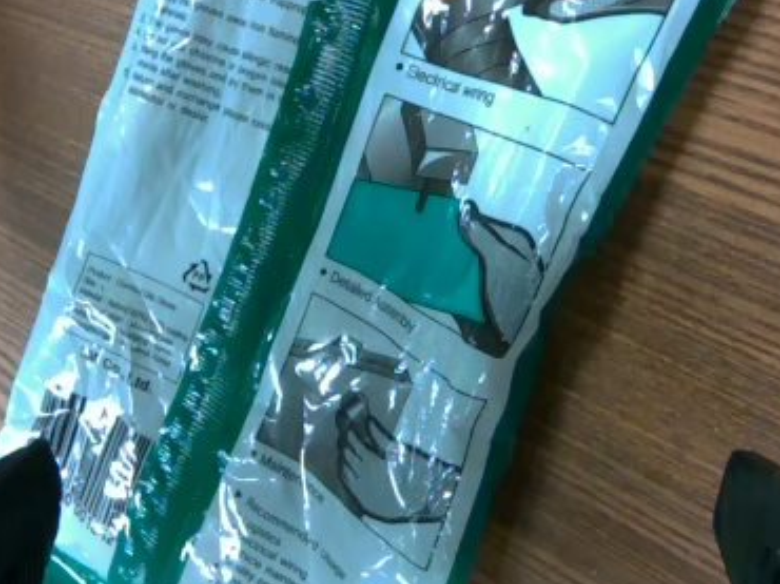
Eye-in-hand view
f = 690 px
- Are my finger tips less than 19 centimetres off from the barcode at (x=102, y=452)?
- yes
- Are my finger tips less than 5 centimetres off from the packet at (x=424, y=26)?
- no
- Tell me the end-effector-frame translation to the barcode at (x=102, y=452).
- 7.4 centimetres left, then 5.3 centimetres down, then 6.3 centimetres forward
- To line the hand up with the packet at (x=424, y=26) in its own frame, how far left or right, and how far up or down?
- 0.7 centimetres right, then 5.1 centimetres up
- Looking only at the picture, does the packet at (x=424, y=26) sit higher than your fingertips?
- yes
